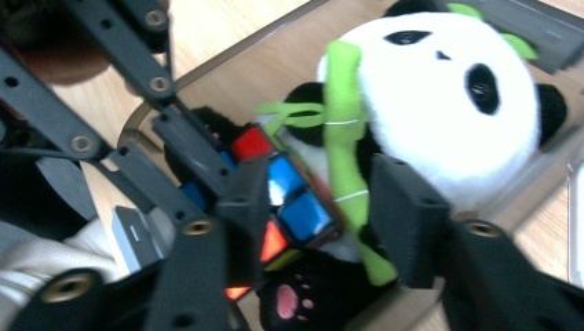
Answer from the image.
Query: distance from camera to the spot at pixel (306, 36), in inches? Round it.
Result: 8 in
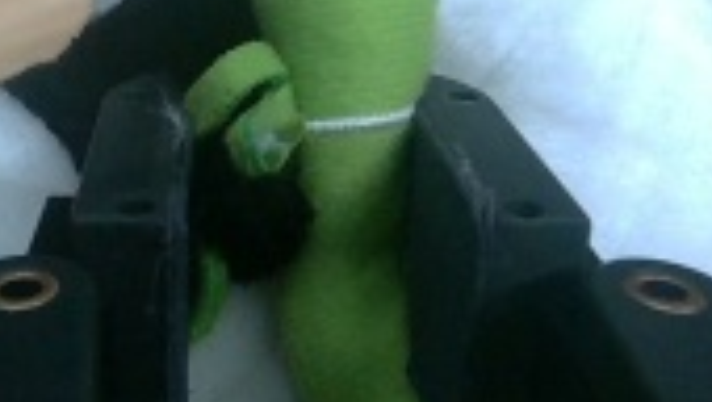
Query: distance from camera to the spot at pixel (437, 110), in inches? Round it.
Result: 4 in
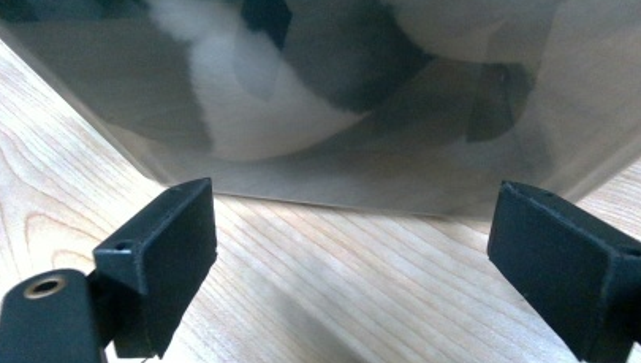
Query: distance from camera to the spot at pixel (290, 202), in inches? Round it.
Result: 6 in
